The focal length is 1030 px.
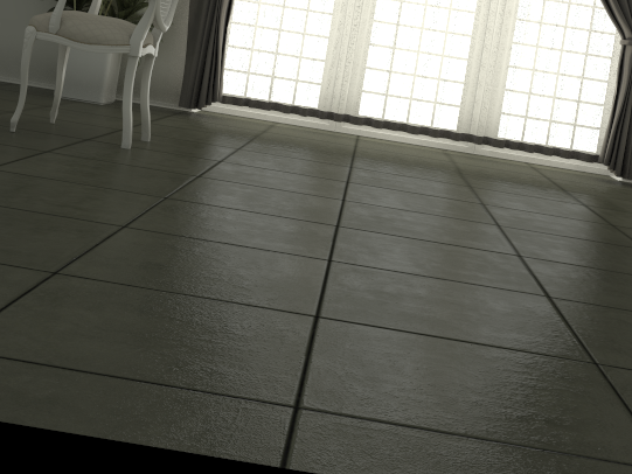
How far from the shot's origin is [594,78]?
6897 mm

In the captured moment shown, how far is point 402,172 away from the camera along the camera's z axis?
5.44m

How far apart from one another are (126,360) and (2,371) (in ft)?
0.73

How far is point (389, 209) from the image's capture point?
13.3 ft

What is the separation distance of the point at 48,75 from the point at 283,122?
1.67m

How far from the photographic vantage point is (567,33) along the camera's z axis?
22.4 feet

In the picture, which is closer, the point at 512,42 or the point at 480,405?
the point at 480,405

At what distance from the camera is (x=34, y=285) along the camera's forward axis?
2216mm

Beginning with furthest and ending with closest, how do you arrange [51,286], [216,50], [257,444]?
1. [216,50]
2. [51,286]
3. [257,444]

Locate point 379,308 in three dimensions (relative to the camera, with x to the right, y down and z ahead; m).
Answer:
(0.15, 0.17, 2.48)

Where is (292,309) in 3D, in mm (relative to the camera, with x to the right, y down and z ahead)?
(-51, 158, 2348)

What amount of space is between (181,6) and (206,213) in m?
3.98

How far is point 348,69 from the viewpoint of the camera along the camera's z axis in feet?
22.7

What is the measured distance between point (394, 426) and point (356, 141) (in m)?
5.17

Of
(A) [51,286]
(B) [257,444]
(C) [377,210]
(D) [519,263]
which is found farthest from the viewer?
(C) [377,210]

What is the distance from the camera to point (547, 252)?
11.9ft

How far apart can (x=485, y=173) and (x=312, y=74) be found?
4.96 ft

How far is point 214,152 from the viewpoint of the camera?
197 inches

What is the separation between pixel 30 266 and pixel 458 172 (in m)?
3.85

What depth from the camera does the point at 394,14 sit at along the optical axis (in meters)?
6.84

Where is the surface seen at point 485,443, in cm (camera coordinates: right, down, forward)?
(27, 33, 173)

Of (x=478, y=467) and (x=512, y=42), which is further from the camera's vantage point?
(x=512, y=42)

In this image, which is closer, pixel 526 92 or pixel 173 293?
pixel 173 293
